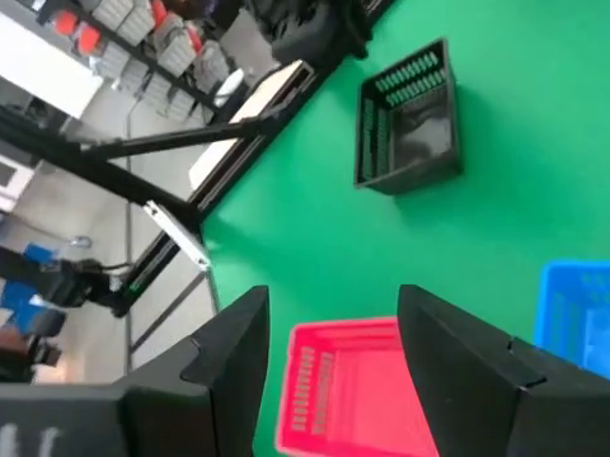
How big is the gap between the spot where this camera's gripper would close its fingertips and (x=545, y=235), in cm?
29.6

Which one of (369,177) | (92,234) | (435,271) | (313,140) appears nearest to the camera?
(435,271)

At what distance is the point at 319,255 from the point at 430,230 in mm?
144

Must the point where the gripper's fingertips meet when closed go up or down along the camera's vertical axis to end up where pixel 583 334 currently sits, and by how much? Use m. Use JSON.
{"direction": "down", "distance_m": 0.054}

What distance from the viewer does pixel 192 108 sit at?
278.7 cm

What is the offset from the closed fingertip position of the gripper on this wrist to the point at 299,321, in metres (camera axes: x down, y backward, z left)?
(0.090, -0.374, 0.015)

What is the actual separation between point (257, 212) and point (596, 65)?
447 millimetres

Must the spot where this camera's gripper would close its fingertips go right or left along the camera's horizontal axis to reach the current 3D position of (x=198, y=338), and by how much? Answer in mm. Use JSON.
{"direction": "left", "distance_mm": 27}

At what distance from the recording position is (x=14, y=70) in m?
4.544

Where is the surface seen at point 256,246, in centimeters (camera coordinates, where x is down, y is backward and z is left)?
(2.7, -60.7, 7.2)

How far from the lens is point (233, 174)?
0.716 m

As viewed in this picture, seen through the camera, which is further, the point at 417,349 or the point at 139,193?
the point at 139,193

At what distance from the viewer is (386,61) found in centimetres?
57.3

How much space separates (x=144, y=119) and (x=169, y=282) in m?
2.193

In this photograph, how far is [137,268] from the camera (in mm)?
830

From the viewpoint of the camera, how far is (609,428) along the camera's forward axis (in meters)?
0.045

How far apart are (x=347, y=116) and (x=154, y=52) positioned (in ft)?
7.907

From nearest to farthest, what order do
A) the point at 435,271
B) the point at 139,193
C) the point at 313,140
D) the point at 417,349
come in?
the point at 417,349 < the point at 435,271 < the point at 313,140 < the point at 139,193

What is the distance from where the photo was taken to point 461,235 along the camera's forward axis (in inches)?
15.27

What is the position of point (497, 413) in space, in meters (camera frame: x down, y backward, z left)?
(0.029, -0.064, -0.030)

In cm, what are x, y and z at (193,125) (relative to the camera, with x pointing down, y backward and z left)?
(-72.4, -287.2, 78.0)

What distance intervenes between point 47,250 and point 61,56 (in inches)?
90.73

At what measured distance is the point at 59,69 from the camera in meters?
4.683

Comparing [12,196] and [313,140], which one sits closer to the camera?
[313,140]

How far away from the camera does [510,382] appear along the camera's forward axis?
0.061m

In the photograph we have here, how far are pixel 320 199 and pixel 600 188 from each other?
1.008 ft
